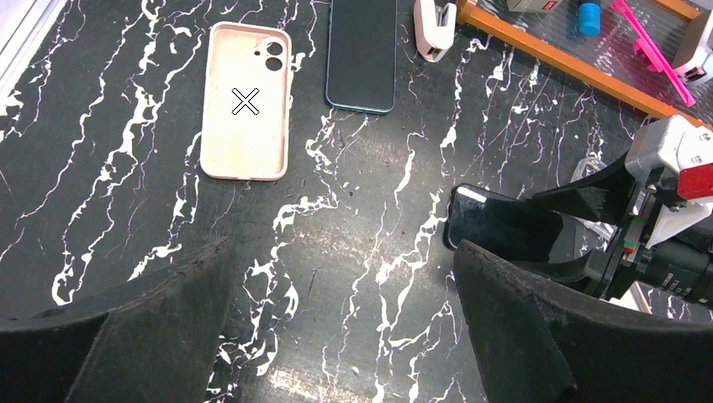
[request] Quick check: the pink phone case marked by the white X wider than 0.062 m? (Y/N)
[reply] Y
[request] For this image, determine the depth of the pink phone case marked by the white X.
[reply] Roughly 0.341 m
